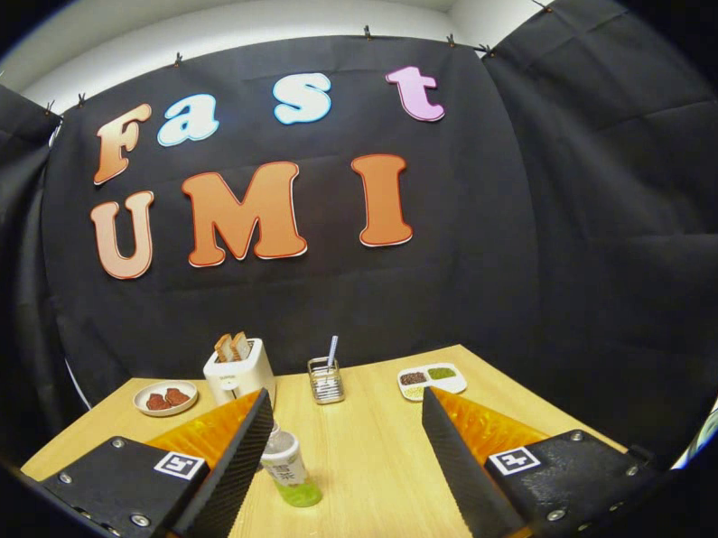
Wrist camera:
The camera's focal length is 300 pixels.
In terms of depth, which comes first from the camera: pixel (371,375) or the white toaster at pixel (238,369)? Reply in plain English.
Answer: The white toaster at pixel (238,369) is nearer.
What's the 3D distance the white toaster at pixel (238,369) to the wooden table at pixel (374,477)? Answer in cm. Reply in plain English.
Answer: They're about 35.4 cm apart.
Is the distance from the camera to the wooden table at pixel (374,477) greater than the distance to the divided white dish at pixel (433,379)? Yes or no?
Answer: no
